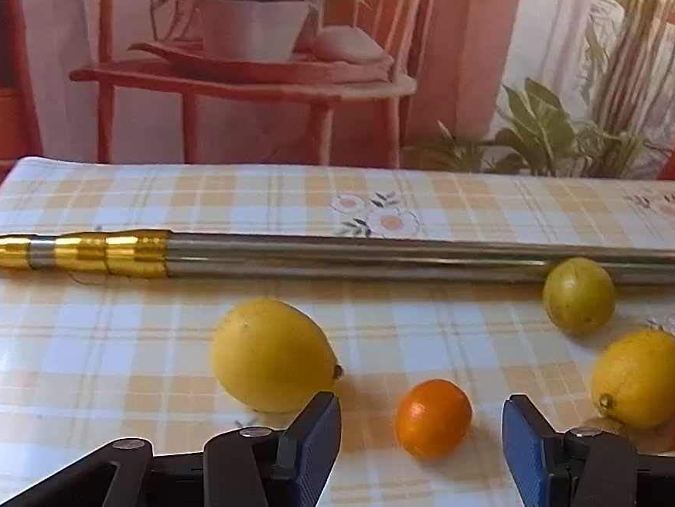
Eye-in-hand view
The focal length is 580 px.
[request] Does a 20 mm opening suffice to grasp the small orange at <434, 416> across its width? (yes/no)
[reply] no
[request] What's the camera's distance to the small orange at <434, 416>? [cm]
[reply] 26.9 cm
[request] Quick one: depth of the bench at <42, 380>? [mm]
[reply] 271 mm
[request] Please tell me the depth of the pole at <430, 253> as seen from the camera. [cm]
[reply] 36.8 cm
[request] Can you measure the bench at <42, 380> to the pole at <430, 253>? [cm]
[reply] 24.9 cm
